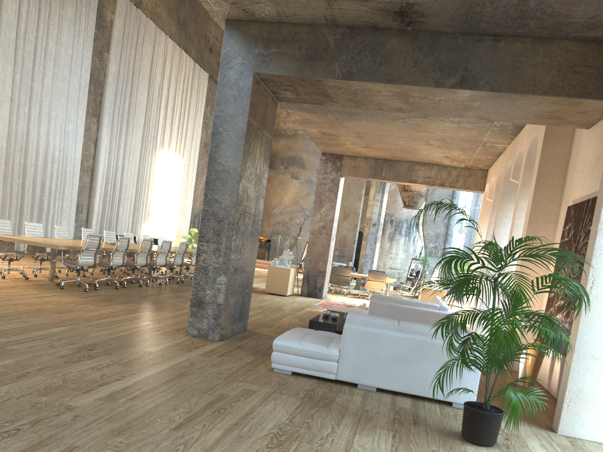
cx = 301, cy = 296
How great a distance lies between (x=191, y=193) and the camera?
80.2 feet

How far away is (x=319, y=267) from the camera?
13909mm

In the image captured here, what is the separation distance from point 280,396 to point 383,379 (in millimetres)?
1143

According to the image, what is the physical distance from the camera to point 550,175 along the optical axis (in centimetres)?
714

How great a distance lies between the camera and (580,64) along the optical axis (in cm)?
541

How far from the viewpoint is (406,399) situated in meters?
5.01

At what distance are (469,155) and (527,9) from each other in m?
6.78

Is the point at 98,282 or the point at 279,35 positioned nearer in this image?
the point at 279,35

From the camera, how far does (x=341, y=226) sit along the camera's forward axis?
20661mm

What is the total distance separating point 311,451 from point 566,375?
2597 millimetres

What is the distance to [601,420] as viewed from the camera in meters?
4.50

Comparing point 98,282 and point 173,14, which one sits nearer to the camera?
point 98,282

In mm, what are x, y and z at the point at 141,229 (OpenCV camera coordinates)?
(-6340, -2647, 20522)

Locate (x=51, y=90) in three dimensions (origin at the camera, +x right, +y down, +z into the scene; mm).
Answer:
(-7047, -5783, 14589)

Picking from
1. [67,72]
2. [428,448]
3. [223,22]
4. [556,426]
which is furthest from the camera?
[67,72]

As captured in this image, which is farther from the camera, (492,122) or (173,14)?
(173,14)

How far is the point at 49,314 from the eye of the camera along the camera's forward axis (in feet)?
21.6

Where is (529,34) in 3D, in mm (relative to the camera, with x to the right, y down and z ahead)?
(2389, -2747, 5432)

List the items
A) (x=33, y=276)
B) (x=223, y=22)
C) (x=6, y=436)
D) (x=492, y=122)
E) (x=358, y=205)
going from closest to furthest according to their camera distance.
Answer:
(x=6, y=436), (x=223, y=22), (x=492, y=122), (x=33, y=276), (x=358, y=205)

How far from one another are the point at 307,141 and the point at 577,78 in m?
22.8

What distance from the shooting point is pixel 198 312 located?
6.47 metres

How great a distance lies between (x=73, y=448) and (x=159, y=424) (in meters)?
0.63

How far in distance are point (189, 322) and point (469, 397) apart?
11.3 ft
